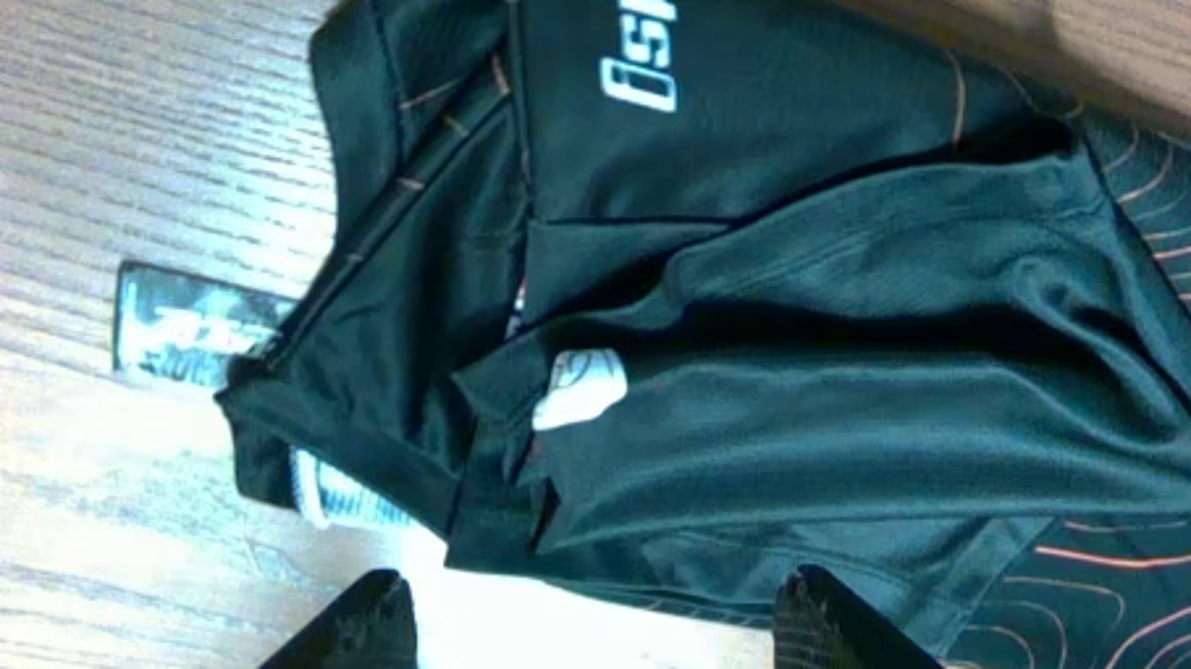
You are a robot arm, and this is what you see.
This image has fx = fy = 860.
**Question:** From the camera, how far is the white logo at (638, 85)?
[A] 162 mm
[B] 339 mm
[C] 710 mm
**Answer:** [A] 162 mm

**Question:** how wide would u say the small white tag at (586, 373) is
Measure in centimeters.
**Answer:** 1.8 cm

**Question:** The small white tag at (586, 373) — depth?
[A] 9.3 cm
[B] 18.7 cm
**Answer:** [B] 18.7 cm

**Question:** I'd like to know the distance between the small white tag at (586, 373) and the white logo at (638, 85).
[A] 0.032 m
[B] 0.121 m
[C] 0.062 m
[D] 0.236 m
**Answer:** [C] 0.062 m

